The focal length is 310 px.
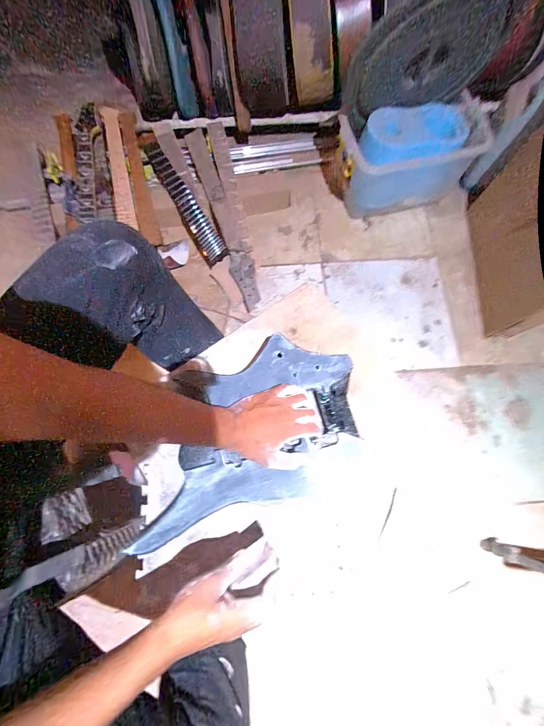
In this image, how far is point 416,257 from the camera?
3.504ft

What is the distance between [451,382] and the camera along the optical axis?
949 millimetres

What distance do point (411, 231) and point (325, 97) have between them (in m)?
0.543

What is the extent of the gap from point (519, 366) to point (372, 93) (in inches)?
36.09

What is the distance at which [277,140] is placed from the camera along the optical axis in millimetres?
1175

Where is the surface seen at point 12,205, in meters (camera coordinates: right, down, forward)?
(-0.880, -0.534, 1.053)

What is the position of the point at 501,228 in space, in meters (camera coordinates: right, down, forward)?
(0.728, -0.425, 0.984)

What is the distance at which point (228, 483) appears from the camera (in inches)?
17.99

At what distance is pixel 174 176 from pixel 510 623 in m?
1.596

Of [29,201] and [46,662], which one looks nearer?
[46,662]

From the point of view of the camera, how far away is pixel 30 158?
1038 millimetres

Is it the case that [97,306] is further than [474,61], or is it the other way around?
[474,61]

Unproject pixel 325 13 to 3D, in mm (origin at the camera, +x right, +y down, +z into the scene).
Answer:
(147, -953, 847)

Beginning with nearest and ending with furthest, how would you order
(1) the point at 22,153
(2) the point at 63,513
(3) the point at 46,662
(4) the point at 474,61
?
1. (3) the point at 46,662
2. (2) the point at 63,513
3. (4) the point at 474,61
4. (1) the point at 22,153

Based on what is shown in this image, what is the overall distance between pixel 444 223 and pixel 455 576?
1092 millimetres

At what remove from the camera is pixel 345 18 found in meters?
0.866

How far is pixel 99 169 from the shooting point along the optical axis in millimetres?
1010

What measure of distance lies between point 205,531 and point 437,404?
2.544 ft

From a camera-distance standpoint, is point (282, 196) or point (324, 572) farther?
point (282, 196)

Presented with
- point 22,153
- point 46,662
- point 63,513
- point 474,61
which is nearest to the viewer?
point 46,662

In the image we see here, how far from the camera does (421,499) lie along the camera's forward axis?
0.910 meters

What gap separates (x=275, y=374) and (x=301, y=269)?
0.656m

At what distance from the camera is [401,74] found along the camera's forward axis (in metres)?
0.834
